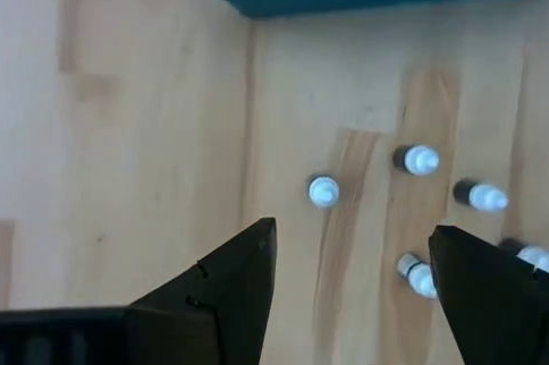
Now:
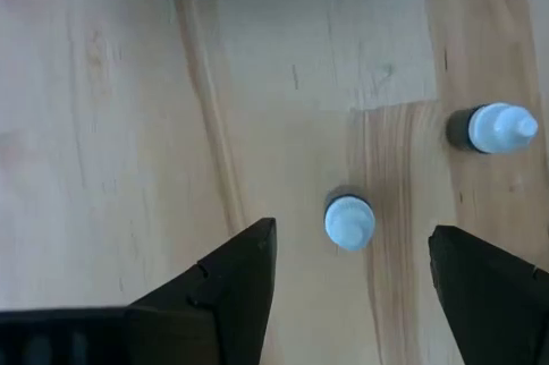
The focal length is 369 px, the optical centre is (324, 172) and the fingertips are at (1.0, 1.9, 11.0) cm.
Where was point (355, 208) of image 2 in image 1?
[331, 183]
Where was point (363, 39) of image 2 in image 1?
[359, 87]
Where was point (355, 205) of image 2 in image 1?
[331, 182]
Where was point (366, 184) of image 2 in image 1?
[338, 173]
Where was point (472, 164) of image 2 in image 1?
[403, 180]
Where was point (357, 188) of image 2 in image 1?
[332, 174]
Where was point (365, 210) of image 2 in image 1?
[336, 186]
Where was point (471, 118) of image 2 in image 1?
[407, 151]
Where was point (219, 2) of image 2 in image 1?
[274, 38]
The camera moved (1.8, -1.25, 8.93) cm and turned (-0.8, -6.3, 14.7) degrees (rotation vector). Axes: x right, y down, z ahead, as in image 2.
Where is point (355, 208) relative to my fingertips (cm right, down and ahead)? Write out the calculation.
Match in image 1: (331, 183)
Lens distortion: small
Corrected for the turn = (331, 183) rotated by (0.8, 6.3, -14.7) degrees = (373, 171)
Shift in y = 171 - 208 = -37 px
Pixels from centre = 171 - 172 = -1 px
Depth = (focal length · move down - pixels from centre · move ahead) / shift = (369 · (-1.25) - (-1) · 8.93) / (-37) = (-461.25 - (-8.93)) / (-37) = -452.32 / (-37) = 12.2 cm
Right of the camera = (x - centre x) · depth / focal length = (355 - 324) · 12.2 / 369 = 1.0 cm
Down from the camera = (y - centre y) · depth / focal length = (208 - 172) · 12.2 / 369 = 1.2 cm
From the fingertips = (right, down, depth) - fingertips = (1.0, 1.2, 12.2) - (1.0, 1.9, 11.0) = (0.0, -0.7, 1.2) cm
Would closing now pinch that exact spot? maybe
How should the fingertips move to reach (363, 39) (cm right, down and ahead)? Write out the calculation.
Match in image 1: (359, 87)
Lens distortion: small
Corrected for the turn = (359, 87) rotated by (0.8, 6.3, -14.7) degrees = (376, 69)
Shift in y = 69 - 39 = 30 px
Pixels from centre = 69 - 172 = -103 px
Depth = (focal length · move down - pixels from centre · move ahead) / shift = (369 · (-1.25) - (-103) · 8.93) / 30 = (-461.25 - (-919.79)) / 30 = 458.54 / 30 = 15.3 cm
Right of the camera = (x - centre x) · depth / focal length = (363 - 324) · 15.3 / 369 = 1.6 cm
Down from the camera = (y - centre y) · depth / focal length = (39 - 172) · 15.3 / 369 = -5.5 cm
From the fingertips = (right, down, depth) - fingertips = (1.6, -5.5, 15.3) - (1.0, 1.9, 11.0) = (0.6, -7.4, 4.3) cm
Would closing now pinch that exact spot? no
